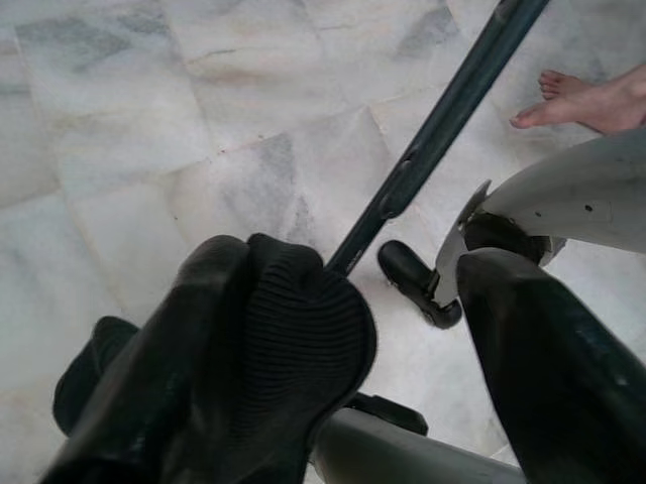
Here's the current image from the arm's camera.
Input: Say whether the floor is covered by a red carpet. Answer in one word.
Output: No
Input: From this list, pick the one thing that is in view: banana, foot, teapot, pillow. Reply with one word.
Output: Foot
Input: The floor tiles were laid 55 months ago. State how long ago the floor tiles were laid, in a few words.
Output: 55 months ago
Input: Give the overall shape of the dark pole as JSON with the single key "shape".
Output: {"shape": "long and straight"}
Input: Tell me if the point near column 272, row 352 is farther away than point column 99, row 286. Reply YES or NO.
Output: NO
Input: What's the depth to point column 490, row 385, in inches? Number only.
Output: 3.2
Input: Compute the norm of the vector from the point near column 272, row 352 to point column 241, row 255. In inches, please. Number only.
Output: 0.8
